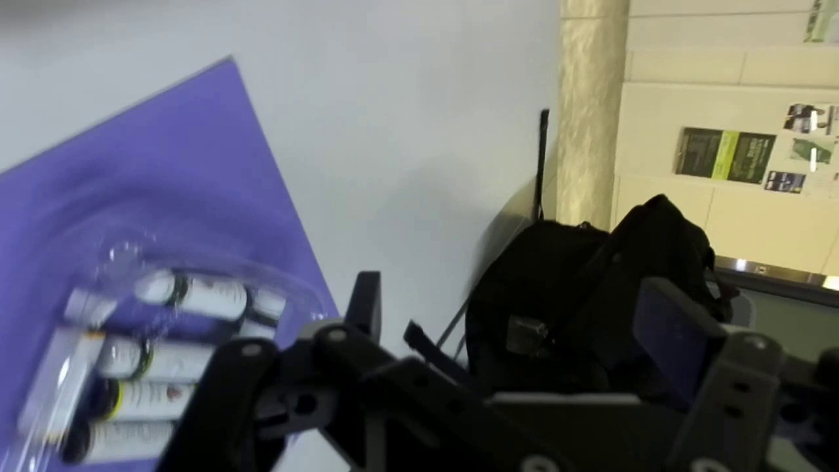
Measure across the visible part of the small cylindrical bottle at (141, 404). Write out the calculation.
Real size ~ 2.5 cm
Endpoints: (140, 420), (143, 381)
Size in the image = sqrt((143 - 140)**2 + (420 - 381)**2) = 39 px
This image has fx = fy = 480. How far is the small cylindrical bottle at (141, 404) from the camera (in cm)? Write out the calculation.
Distance = focal length * real size / size in the image = 480 * 2.5 / 39 = 30.8 cm
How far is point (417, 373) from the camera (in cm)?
9.5
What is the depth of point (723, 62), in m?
4.32
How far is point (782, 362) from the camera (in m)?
0.11
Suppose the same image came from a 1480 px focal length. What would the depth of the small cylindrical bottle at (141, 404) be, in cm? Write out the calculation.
Distance = focal length * real size / size in the image = 1480 * 2.5 / 39 = 94.9 cm
